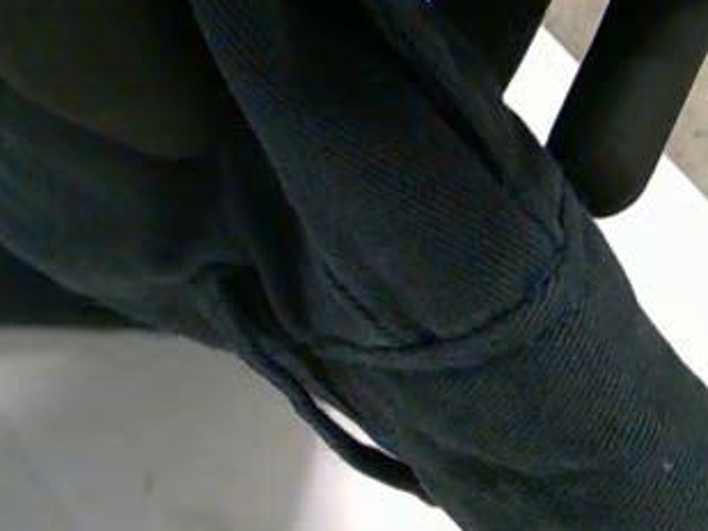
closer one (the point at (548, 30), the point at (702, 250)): the point at (702, 250)
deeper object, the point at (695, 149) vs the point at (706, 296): the point at (695, 149)
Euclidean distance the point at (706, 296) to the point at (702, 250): 0.046 m
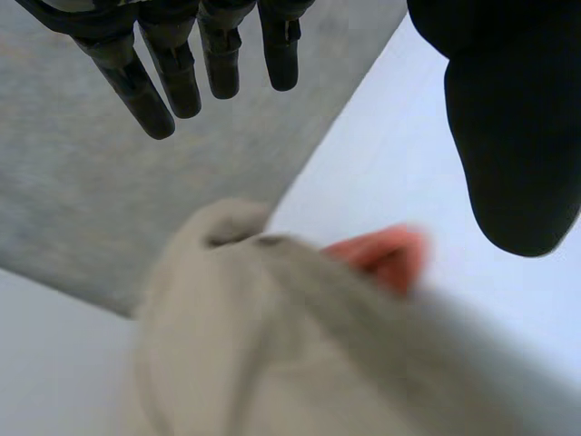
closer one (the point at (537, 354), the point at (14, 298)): the point at (537, 354)
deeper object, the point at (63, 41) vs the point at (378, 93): the point at (378, 93)
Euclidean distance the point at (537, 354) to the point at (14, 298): 0.579 m
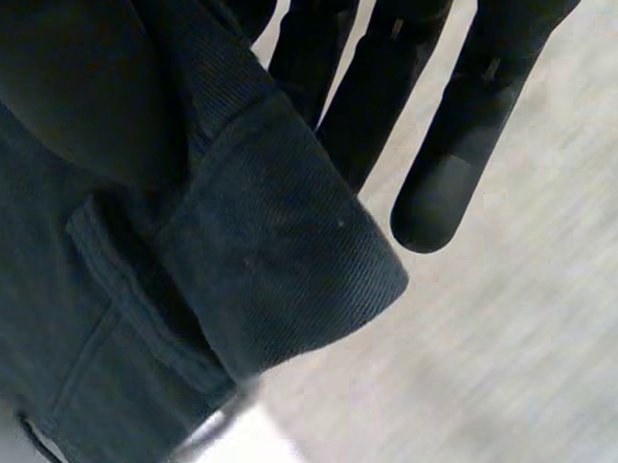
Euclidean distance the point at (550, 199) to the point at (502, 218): 0.044 m
